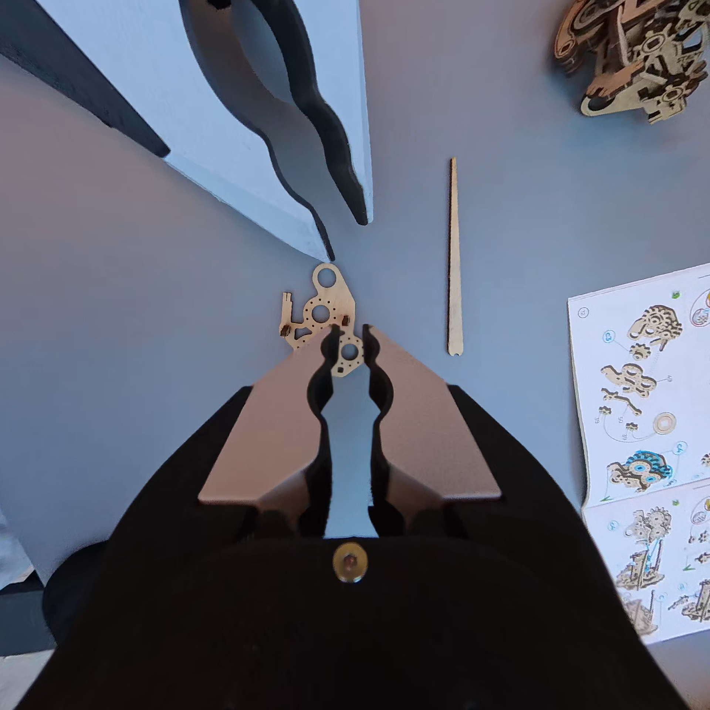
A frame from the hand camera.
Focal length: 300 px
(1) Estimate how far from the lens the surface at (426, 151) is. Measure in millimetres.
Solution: about 153 mm
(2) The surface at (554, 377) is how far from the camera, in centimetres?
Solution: about 18.8 cm
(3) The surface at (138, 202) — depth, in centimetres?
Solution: about 15.1 cm
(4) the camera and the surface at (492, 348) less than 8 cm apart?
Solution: no
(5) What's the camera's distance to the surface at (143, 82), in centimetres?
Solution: about 6.8 cm
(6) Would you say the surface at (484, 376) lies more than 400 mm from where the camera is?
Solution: no
